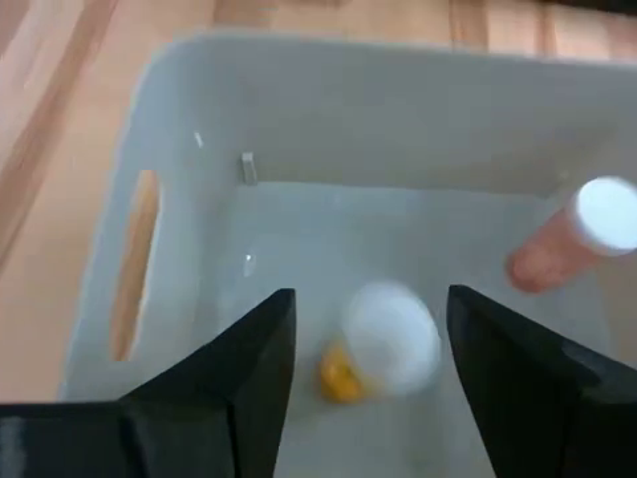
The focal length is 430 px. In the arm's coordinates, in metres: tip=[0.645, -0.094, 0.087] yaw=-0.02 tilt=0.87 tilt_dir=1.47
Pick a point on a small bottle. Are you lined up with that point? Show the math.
Small bottle: pixel (600, 227)
Spot straight below the gripper: (373, 323)
Error right in the picture ≈ 0.074 m
Error up in the picture ≈ 0.032 m
Picture right, in the arm's axes = (cos(yaw), sin(yaw)) = (cos(-0.02), sin(-0.02)) = (1.000, -0.020)
Picture up, in the arm's axes = (-sin(yaw), cos(yaw)) = (0.020, 1.000)
Move = error right * picture right + error up * picture up = 0.074 * (1.000, -0.020) + 0.032 * (0.020, 1.000) = (0.075, 0.031) m
Target = tip + move = (0.645, -0.094) + (0.075, 0.031) = (0.720, -0.063) m
Length of the move = sqrt(0.075^2 + 0.031^2) = 0.081 m
Lined up (within 0.02 m)? 0.081 >= 0.02, so no
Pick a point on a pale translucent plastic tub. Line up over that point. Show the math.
Pale translucent plastic tub: pixel (424, 148)
Spot straight below the gripper: (373, 323)
Error right in the picture ≈ 0.028 m
Error up in the picture ≈ 0.084 m
Picture right, in the arm's axes = (cos(yaw), sin(yaw)) = (cos(-0.02), sin(-0.02)) = (1.000, -0.020)
Picture up, in the arm's axes = (-sin(yaw), cos(yaw)) = (0.020, 1.000)
Move = error right * picture right + error up * picture up = 0.028 * (1.000, -0.020) + 0.084 * (0.020, 1.000) = (0.030, 0.083) m
Target = tip + move = (0.645, -0.094) + (0.030, 0.083) = (0.675, -0.011) m
Length of the move = sqrt(0.030^2 + 0.083^2) = 0.088 m
Already lined up (within 0.02 m)? 0.088 >= 0.02, so no
